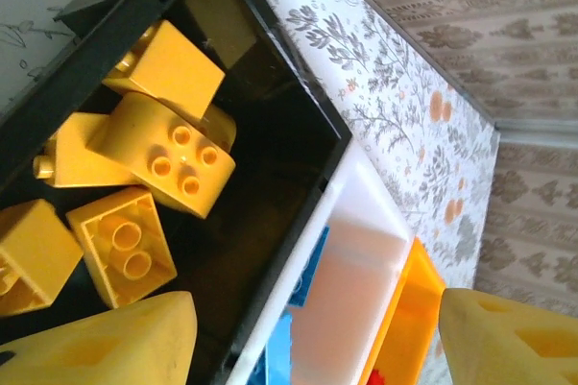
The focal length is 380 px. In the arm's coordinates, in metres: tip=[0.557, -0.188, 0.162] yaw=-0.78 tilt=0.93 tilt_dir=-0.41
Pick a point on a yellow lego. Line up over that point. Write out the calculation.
Yellow lego: at (41, 254)
Going straight down, the gripper lands at: (114, 224)
Error right in the picture ~ -0.029 m
Error up in the picture ~ -0.005 m
Picture right, in the arm's axes = (cos(yaw), sin(yaw)) = (cos(-0.78), sin(-0.78)) = (0.711, -0.703)
Picture up, in the arm's axes = (-sin(yaw), cos(yaw)) = (0.703, 0.711)
Move = error right * picture right + error up * picture up = -0.029 * (0.711, -0.703) + (-0.005) * (0.703, 0.711) = (-0.024, 0.017) m
Target = tip + move = (0.557, -0.188) + (-0.024, 0.017) = (0.533, -0.171) m
Length of the move = sqrt((-0.024)**2 + 0.017**2) = 0.029 m
Lined up before the move (within 0.02 m)? 0.029 >= 0.02, so no
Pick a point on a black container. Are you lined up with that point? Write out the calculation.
Black container: at (231, 254)
Going straight down, the gripper lands at: (114, 224)
Error right in the picture ~ 0.046 m
Error up in the picture ~ -0.024 m
Picture right, in the arm's axes = (cos(yaw), sin(yaw)) = (cos(-0.78), sin(-0.78)) = (0.711, -0.703)
Picture up, in the arm's axes = (-sin(yaw), cos(yaw)) = (0.703, 0.711)
Move = error right * picture right + error up * picture up = 0.046 * (0.711, -0.703) + (-0.024) * (0.703, 0.711) = (0.016, -0.049) m
Target = tip + move = (0.557, -0.188) + (0.016, -0.049) = (0.573, -0.237) m
Length of the move = sqrt(0.016**2 + (-0.049)**2) = 0.052 m
Lined up (within 0.02 m)? 0.052 >= 0.02, so no
